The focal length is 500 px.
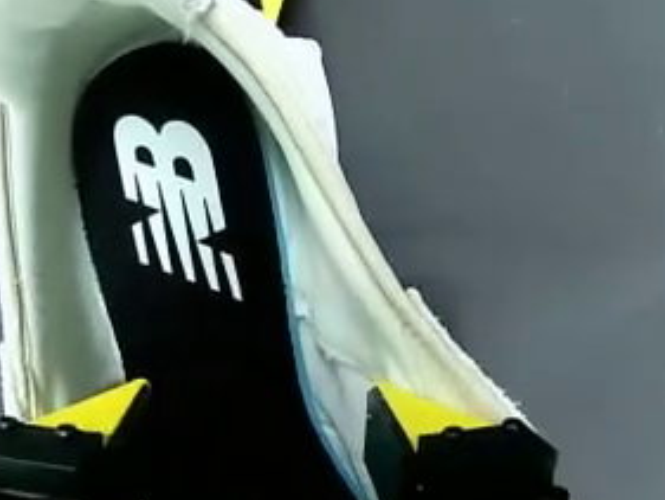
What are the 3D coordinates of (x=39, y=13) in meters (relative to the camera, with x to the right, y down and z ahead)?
(-0.054, -0.044, 0.073)

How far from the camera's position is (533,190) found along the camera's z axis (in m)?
0.175

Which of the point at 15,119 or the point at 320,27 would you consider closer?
the point at 15,119

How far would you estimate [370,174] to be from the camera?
0.175 meters

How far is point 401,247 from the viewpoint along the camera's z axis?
17.8cm

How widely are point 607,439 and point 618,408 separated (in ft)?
0.050

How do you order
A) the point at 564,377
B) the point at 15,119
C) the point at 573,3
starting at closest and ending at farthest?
1. the point at 15,119
2. the point at 573,3
3. the point at 564,377

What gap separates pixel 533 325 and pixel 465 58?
104mm

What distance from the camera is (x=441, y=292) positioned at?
0.181m

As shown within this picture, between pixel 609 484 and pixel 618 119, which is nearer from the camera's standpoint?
pixel 618 119

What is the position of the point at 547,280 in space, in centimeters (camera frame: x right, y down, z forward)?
(8.4, 1.3, 18.0)

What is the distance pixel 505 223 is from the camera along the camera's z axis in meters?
0.177

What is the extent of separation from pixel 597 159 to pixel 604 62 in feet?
0.129

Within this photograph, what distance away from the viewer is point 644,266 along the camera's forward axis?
0.179 metres

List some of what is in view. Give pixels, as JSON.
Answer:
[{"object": "black insole", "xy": [183, 216]}]

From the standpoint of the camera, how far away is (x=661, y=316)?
0.182 meters

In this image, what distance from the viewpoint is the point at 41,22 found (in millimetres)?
76

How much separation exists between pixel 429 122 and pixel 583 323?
3.99 inches
